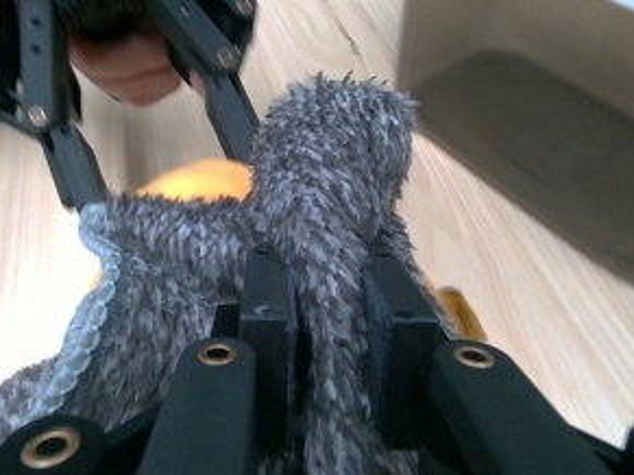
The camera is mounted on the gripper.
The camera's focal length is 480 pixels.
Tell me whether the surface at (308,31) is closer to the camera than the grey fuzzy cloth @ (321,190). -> No.
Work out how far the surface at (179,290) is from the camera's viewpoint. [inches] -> 3.6 inches, roughly.
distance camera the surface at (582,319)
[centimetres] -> 23.7 centimetres from the camera.
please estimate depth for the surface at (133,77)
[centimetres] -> 20.5 centimetres or so.
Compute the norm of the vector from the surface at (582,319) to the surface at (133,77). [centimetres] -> Approximately 23.7 centimetres.
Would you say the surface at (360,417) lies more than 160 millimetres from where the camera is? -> No.
